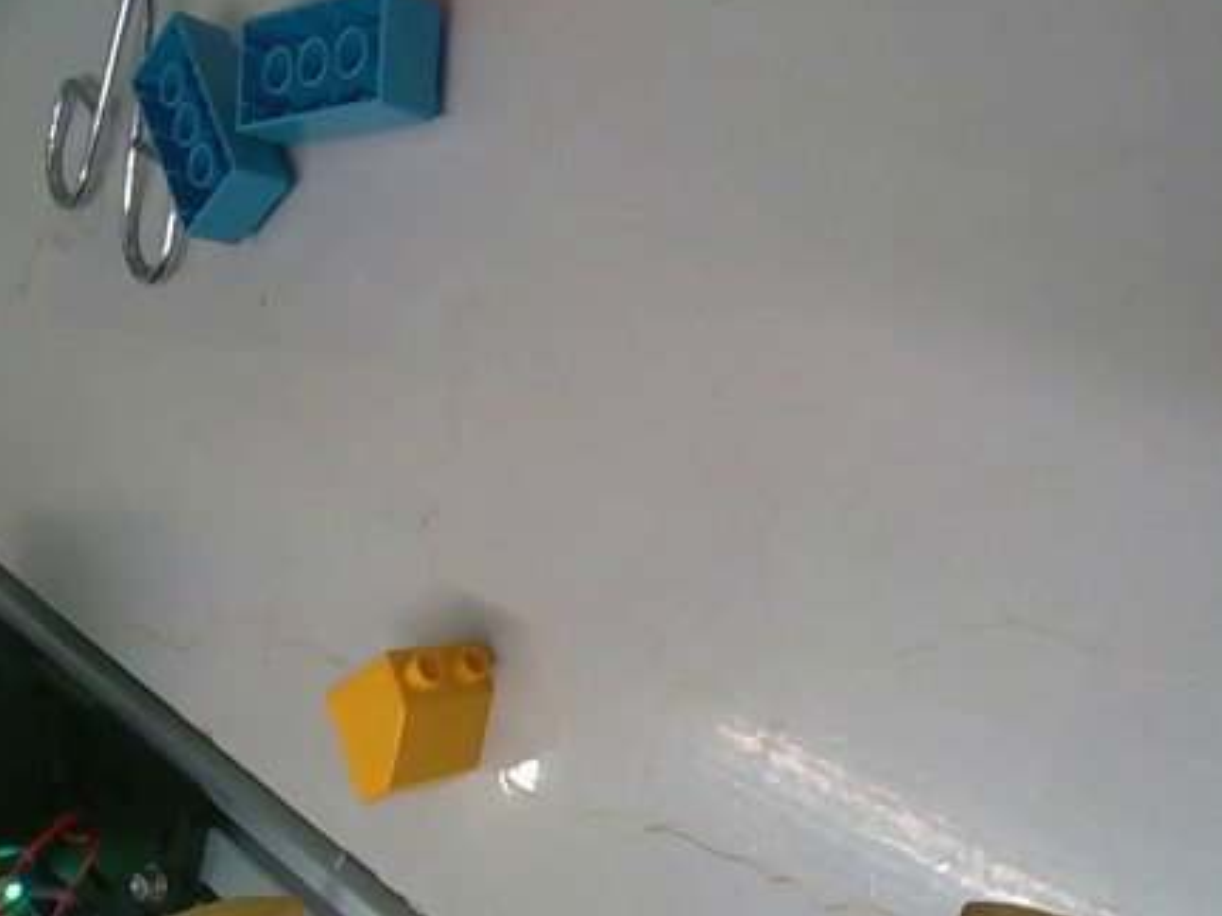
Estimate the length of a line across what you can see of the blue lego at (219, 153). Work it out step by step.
True size ≈ 6.9 cm
Edge pixels: (168, 25), (251, 233)
Size in pixels = √((251 − 168)² + (233 − 25)²) = 224 px
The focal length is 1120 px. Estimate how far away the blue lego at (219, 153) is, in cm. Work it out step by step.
Depth = focal length × true size / size in pixels = 1120 × 6.9 / 224 = 34.5 cm
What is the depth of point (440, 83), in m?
0.305
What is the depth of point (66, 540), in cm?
44.1
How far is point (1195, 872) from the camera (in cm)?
19.5
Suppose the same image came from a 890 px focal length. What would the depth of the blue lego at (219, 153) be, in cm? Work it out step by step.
Depth = focal length × true size / size in pixels = 890 × 6.9 / 224 = 27.4 cm
